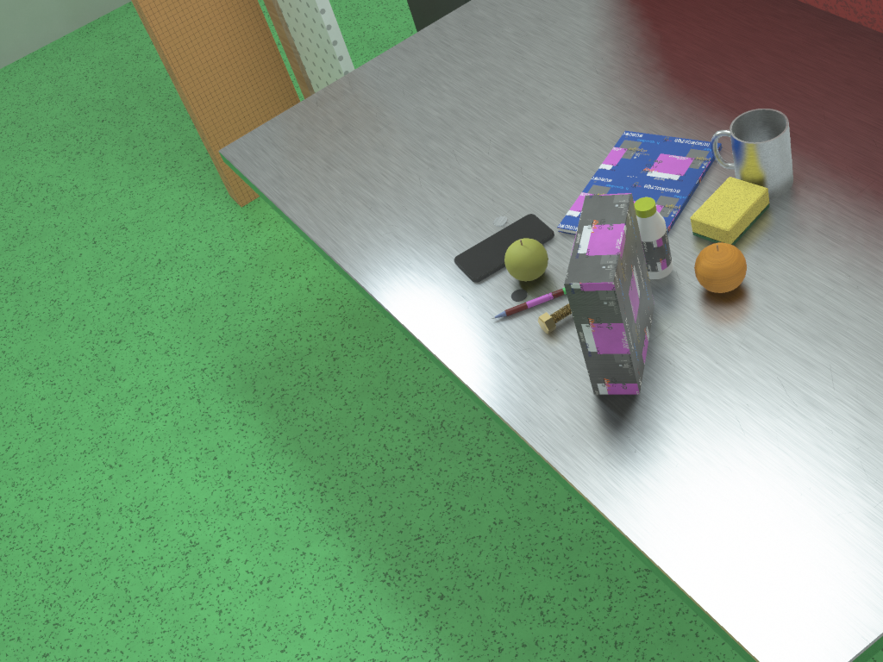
Q1. Distance of the bottle @ [654, 239] relative to the box @ [610, 294]?
A1. 0.25 m.

Q2. Roughly how far is the book @ [648, 174] from point [783, 133] in the actual scene?
A2. 0.24 m.

Q3. From where the camera is, is the book @ [648, 174] the more distant one compared to point [598, 380]?
A3. Yes.

Q4. How much distance lies between point [801, 542] and the phone @ [497, 245], point to point?
A4. 0.71 m.

Q5. From where this photo was taken, how far away is the box @ [610, 294]?
A5. 1.45 m.

Q6. Depth estimate for the phone @ [497, 245], please.
A6. 1.86 m.

